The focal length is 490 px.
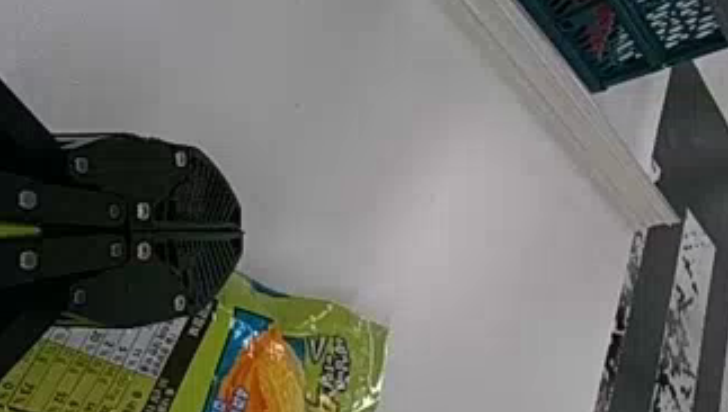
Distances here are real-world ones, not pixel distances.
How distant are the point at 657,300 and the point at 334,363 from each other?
7.508ft

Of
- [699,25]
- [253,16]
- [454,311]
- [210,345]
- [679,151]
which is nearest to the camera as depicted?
[210,345]

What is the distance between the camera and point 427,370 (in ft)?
1.050

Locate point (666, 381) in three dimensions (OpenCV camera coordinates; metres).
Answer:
(1.338, 0.779, 2.047)

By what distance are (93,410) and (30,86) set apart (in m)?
0.137

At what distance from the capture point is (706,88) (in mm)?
2684

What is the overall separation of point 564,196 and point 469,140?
0.128m

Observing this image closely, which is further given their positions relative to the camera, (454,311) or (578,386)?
(578,386)

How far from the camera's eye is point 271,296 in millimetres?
232

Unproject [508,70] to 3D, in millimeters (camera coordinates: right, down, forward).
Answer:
(120, -112, 403)

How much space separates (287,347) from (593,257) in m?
0.348

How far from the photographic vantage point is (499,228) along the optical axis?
0.379m

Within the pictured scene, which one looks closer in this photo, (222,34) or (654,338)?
(222,34)

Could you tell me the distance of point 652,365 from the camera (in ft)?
6.529

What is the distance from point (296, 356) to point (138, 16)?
17.9cm

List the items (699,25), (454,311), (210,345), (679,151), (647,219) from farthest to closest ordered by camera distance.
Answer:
1. (679,151)
2. (647,219)
3. (699,25)
4. (454,311)
5. (210,345)

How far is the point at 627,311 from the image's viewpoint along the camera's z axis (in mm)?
1920

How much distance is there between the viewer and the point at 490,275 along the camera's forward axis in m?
0.367

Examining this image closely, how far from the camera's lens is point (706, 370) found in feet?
7.581

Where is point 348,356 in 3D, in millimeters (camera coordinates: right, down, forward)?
(-8, 77, 247)

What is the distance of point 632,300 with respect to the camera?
1.946 m

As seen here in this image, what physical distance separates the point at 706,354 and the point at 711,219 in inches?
28.49

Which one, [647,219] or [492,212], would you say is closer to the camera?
[492,212]
